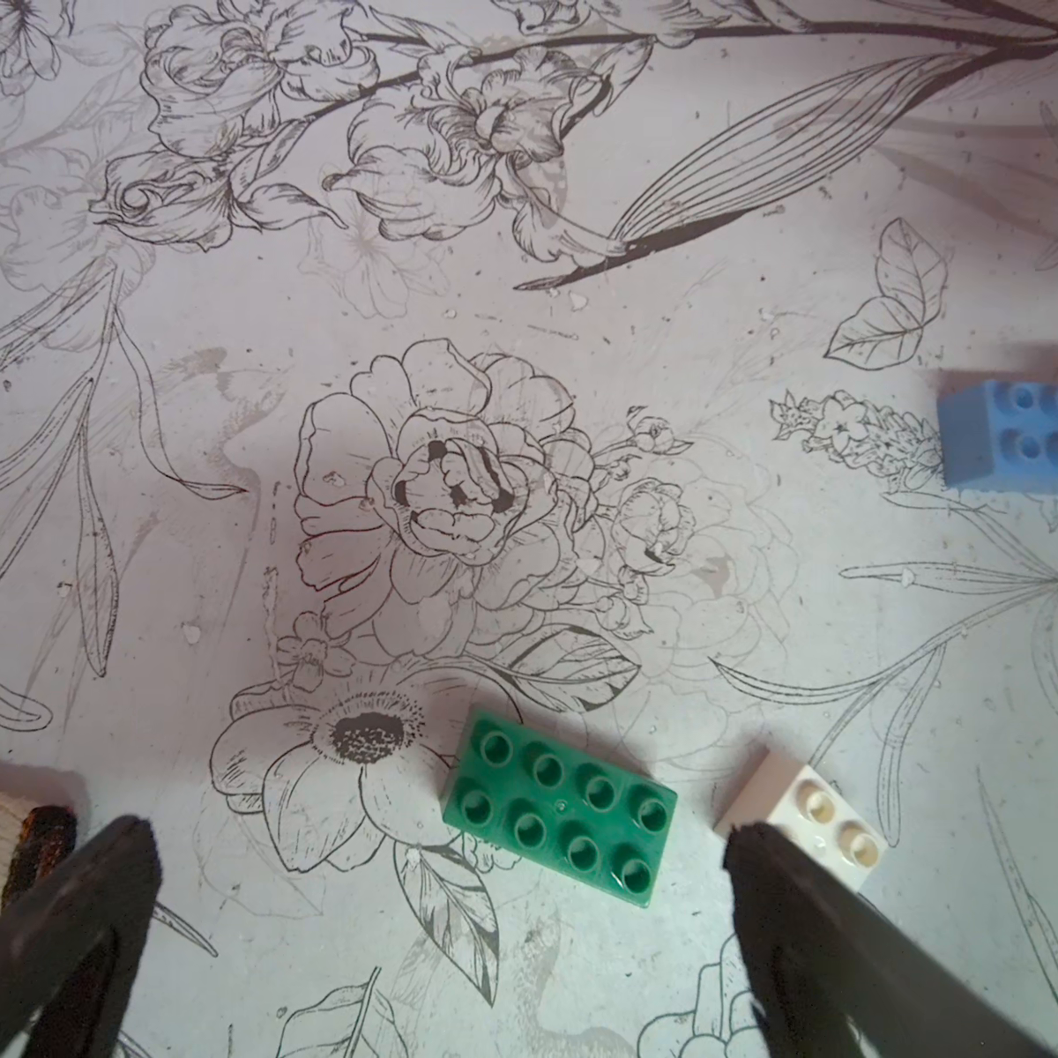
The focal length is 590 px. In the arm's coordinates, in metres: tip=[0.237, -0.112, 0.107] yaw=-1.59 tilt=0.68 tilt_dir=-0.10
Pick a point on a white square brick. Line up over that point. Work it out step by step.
White square brick: at (788, 799)
Spot straight below the gripper: (428, 755)
Gap right in the picture ~ 0.107 m
Gap up in the picture ~ -0.009 m
Picture right, in the arm's axes = (cos(yaw), sin(yaw)) = (cos(-1.59), sin(-1.59)) = (-0.019, -1.000)
Picture up, in the arm's axes = (-sin(yaw), cos(yaw)) = (1.000, -0.019)
Move = gap right * picture right + gap up * picture up = 0.107 * (-0.019, -1.000) + (-0.009) * (1.000, -0.019) = (-0.011, -0.107) m
Target = tip + move = (0.237, -0.112) + (-0.011, -0.107) = (0.226, -0.219) m
Length of the move = sqrt((-0.011)**2 + (-0.107)**2) = 0.108 m
Already lined up (within 0.02 m)? 0.108 >= 0.02, so no
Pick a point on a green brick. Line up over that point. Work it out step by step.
Green brick: at (583, 817)
Spot straight below the gripper: (428, 755)
Gap right in the picture ~ 0.045 m
Gap up in the picture ~ -0.013 m
Picture right, in the arm's axes = (cos(yaw), sin(yaw)) = (cos(-1.59), sin(-1.59)) = (-0.019, -1.000)
Picture up, in the arm's axes = (-sin(yaw), cos(yaw)) = (1.000, -0.019)
Move = gap right * picture right + gap up * picture up = 0.045 * (-0.019, -1.000) + (-0.013) * (1.000, -0.019) = (-0.014, -0.045) m
Target = tip + move = (0.237, -0.112) + (-0.014, -0.045) = (0.223, -0.157) m
Length of the move = sqrt((-0.014)**2 + (-0.045)**2) = 0.047 m
Already lined up (within 0.02 m)? 0.047 >= 0.02, so no
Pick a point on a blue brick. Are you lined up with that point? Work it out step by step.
Blue brick: at (1012, 438)
Spot straight below the gripper: (428, 755)
Gap right in the picture ~ 0.196 m
Gap up in the picture ~ 0.097 m
Picture right, in the arm's axes = (cos(yaw), sin(yaw)) = (cos(-1.59), sin(-1.59)) = (-0.019, -1.000)
Picture up, in the arm's axes = (-sin(yaw), cos(yaw)) = (1.000, -0.019)
Move = gap right * picture right + gap up * picture up = 0.196 * (-0.019, -1.000) + 0.097 * (1.000, -0.019) = (0.093, -0.198) m
Target = tip + move = (0.237, -0.112) + (0.093, -0.198) = (0.330, -0.310) m
Length of the move = sqrt(0.093**2 + (-0.198)**2) = 0.219 m
Lined up (within 0.02 m)? 0.219 >= 0.02, so no
